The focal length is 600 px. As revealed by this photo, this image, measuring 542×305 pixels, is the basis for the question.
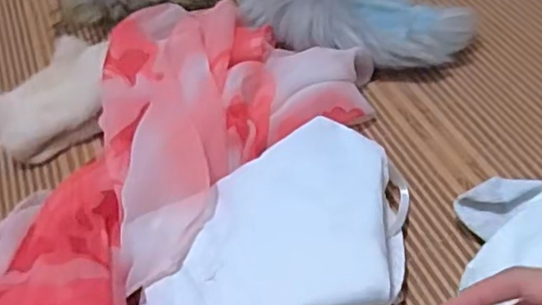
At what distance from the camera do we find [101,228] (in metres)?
0.420

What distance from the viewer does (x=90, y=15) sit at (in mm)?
652

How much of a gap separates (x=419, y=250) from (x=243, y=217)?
121mm

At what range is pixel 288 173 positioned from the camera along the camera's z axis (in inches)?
16.09

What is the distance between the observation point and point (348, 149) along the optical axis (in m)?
0.415

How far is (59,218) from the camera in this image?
0.424 meters

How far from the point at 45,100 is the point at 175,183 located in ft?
0.615

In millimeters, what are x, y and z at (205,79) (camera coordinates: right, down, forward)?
(-48, -59, 500)

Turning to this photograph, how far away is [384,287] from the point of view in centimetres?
34.1

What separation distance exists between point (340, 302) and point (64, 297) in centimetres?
17.7

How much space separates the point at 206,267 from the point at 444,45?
26.4 centimetres

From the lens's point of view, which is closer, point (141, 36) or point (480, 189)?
point (480, 189)

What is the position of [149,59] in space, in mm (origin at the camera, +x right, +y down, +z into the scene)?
(-96, -77, 524)

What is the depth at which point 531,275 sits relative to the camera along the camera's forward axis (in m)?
0.283

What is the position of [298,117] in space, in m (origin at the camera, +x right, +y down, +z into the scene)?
(0.024, -0.027, 0.466)

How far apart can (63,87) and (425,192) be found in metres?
0.332

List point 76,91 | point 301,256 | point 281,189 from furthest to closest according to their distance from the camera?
1. point 76,91
2. point 281,189
3. point 301,256

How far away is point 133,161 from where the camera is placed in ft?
1.465

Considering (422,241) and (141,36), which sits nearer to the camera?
(422,241)

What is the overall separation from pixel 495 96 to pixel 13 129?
401 millimetres

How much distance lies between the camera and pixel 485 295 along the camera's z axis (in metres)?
0.295

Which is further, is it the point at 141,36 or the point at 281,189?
the point at 141,36

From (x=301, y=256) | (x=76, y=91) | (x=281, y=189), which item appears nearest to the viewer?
(x=301, y=256)
